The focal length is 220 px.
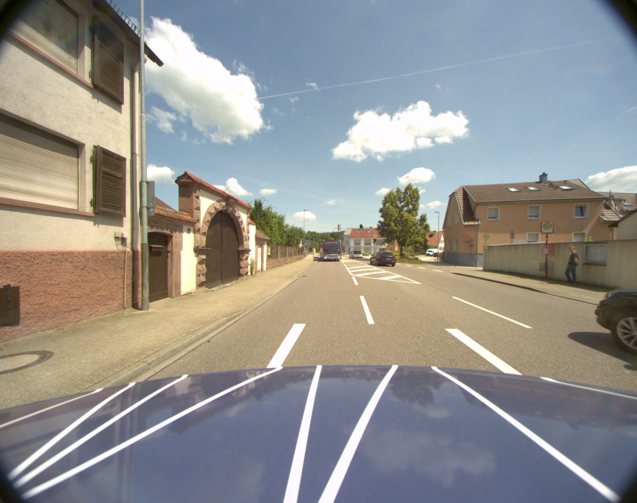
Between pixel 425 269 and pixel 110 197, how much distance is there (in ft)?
68.5

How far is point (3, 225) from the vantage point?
3435 mm

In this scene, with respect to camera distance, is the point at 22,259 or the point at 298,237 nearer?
the point at 22,259

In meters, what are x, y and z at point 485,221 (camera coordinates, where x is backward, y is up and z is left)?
(-23.98, 3.44, -17.73)

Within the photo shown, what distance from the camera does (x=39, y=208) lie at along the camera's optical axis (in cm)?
395

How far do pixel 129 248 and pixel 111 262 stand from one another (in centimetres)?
57

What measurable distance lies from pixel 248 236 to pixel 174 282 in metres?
6.04

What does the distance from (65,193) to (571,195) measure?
117 feet

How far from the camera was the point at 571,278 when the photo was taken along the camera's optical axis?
33.0 ft

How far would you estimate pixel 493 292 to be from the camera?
30.1ft

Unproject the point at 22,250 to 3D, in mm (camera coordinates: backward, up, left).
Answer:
(-3656, 56, 4856)

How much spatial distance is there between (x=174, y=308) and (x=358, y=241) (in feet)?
240

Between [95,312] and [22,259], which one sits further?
[95,312]

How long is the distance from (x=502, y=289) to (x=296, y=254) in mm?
23410

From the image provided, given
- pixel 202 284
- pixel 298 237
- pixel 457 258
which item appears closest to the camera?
pixel 202 284

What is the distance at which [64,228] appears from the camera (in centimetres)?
420

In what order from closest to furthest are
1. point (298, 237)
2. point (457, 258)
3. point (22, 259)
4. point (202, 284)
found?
point (22, 259) < point (202, 284) < point (457, 258) < point (298, 237)

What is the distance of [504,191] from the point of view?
2492 centimetres

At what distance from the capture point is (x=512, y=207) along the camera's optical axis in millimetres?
23341

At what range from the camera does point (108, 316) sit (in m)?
4.96

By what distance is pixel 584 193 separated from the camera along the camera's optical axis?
73.8 feet

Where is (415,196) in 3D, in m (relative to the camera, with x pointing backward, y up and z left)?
(-31.21, 8.00, -13.32)

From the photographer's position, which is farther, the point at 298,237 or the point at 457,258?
the point at 298,237
